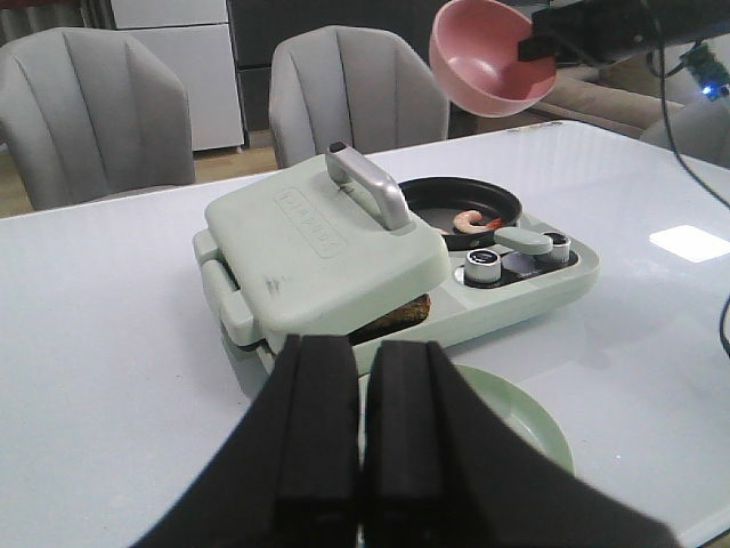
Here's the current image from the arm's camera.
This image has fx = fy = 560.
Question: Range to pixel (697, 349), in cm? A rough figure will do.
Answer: 52

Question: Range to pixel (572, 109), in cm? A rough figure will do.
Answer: 173

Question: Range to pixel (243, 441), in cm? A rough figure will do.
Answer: 8

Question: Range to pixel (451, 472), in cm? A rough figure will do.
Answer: 8

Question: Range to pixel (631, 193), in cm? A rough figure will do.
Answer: 85

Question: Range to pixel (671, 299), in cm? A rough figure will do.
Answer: 60

